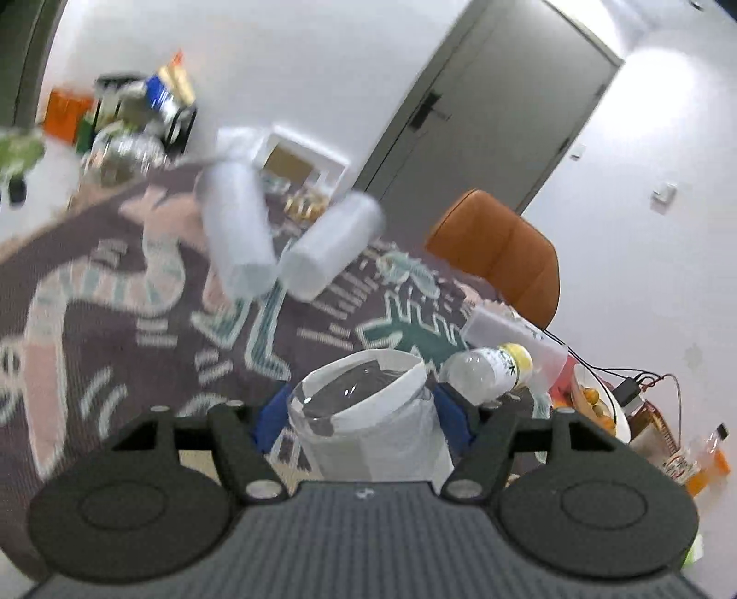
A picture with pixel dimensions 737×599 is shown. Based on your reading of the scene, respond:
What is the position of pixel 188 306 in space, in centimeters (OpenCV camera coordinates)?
(-15.5, 0.0, 27.3)

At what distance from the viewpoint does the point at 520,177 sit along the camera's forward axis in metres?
1.702

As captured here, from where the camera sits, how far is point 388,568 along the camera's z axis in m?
0.040

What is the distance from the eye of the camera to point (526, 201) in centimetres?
177.8

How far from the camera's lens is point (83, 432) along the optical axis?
0.148 m

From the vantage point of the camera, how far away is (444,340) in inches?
17.74

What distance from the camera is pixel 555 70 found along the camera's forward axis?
131.5cm

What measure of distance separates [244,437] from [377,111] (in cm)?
181.4

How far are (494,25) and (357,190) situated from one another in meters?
1.230

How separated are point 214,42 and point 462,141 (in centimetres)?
148.3

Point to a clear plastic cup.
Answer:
(363,414)

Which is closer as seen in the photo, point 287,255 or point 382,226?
point 287,255

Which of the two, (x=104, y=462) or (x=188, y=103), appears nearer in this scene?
(x=104, y=462)

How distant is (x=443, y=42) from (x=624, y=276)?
1382 millimetres

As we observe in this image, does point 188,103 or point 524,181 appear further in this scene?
point 524,181

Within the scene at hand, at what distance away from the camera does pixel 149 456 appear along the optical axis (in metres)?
0.060

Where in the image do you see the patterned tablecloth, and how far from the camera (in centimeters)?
(115, 332), 21.2 centimeters

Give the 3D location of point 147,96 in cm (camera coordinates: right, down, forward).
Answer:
(-116.8, -113.0, 130.5)

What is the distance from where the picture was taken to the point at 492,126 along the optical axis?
61.44 inches
